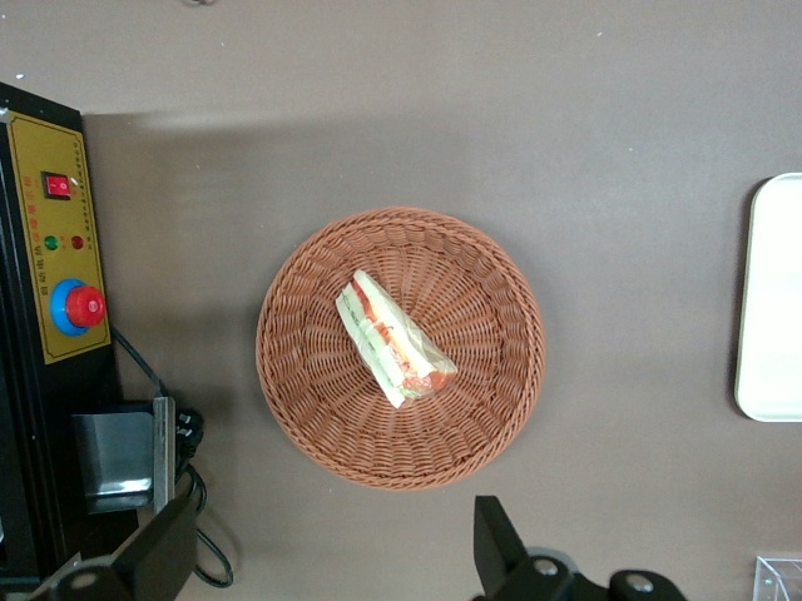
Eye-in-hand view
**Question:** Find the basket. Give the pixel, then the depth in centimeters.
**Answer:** (501, 413), 51 centimetres

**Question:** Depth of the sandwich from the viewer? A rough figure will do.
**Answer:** 44 centimetres, roughly.

